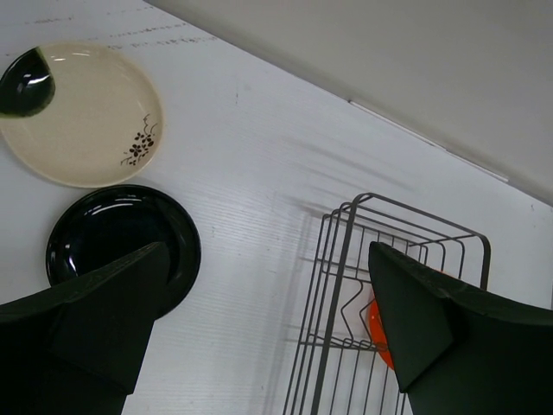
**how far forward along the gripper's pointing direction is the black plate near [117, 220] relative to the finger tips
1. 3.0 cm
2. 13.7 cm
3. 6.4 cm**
2

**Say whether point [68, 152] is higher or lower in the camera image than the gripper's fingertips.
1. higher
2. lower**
1

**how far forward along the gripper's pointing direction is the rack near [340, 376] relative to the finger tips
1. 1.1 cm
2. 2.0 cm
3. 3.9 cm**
3

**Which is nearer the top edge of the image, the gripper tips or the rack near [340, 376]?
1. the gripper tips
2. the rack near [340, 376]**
1

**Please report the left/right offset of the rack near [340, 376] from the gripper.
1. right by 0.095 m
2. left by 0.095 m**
1

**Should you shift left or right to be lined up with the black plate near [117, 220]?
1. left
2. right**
1

